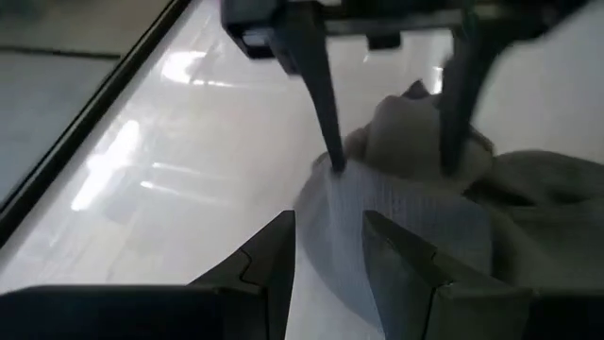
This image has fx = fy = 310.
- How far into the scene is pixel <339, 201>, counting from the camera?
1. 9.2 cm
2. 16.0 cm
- 2.
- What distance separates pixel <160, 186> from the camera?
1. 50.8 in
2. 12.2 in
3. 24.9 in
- 2.
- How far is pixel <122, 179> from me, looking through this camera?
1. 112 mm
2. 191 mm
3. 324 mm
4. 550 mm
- 3.
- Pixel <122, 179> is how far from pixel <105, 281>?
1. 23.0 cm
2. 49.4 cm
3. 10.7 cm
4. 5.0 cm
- 3.
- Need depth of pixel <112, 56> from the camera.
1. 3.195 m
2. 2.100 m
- 2.
